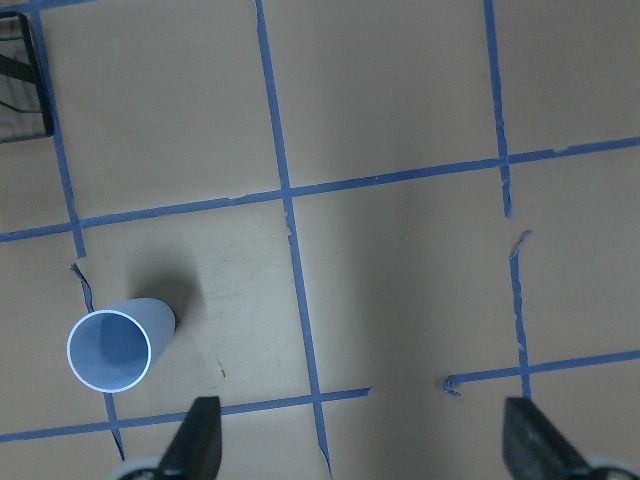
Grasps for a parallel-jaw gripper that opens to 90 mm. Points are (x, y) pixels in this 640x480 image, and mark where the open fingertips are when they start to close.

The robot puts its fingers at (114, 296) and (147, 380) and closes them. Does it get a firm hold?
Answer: Yes

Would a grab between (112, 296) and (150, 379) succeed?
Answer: Yes

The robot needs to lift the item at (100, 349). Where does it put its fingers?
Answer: [[94, 305], [150, 377]]

